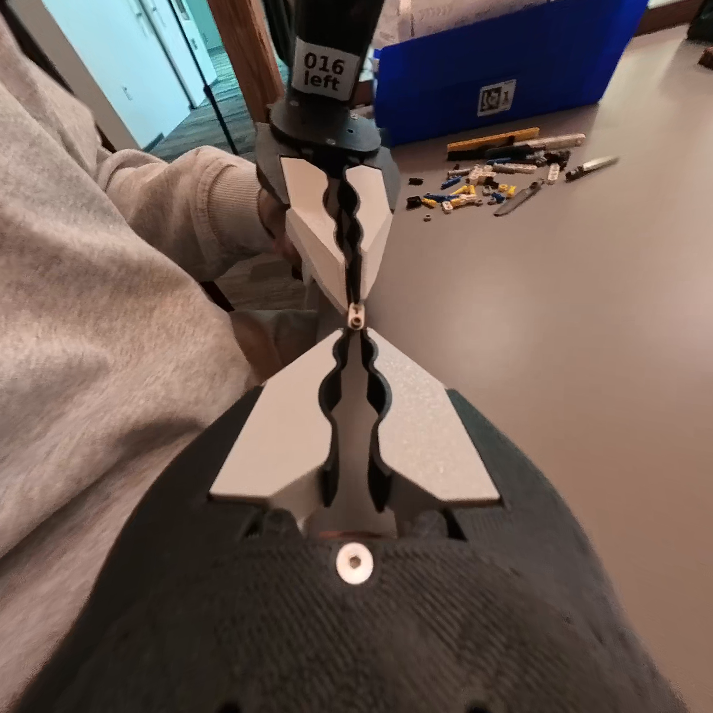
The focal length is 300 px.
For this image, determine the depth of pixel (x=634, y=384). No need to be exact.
Around 17 centimeters.

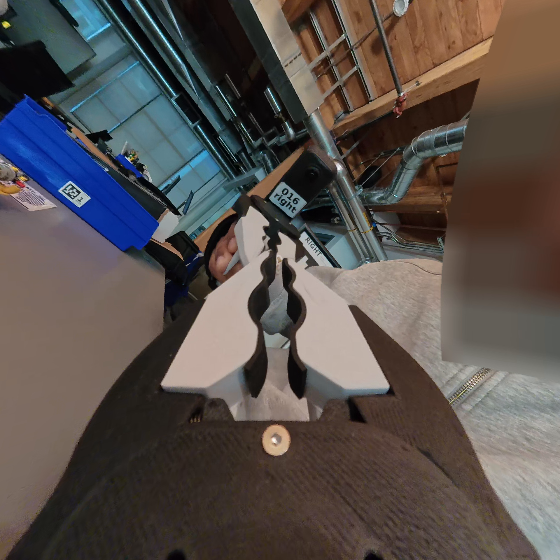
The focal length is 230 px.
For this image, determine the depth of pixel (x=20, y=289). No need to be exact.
Around 21 centimeters.

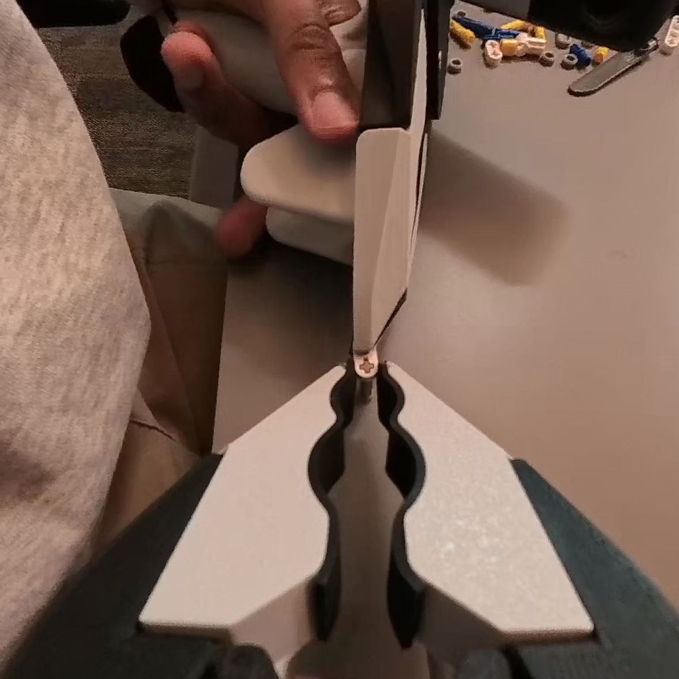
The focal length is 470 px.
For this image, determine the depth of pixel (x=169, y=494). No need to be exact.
Around 8 centimeters.

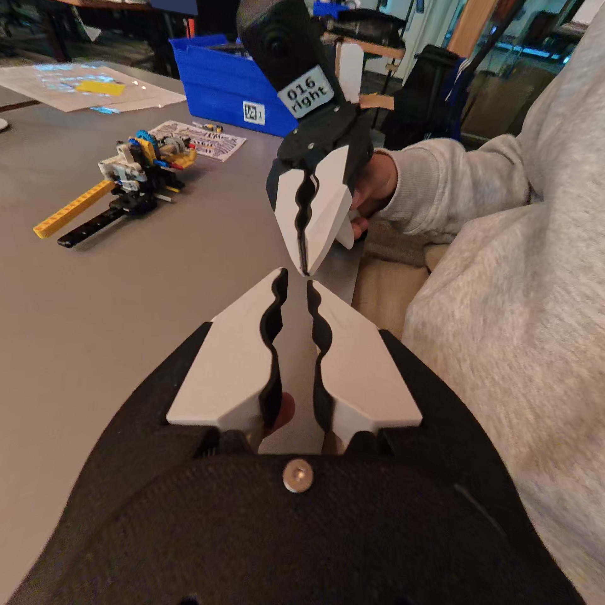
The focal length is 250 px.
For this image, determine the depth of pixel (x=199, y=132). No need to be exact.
Around 45 centimeters.

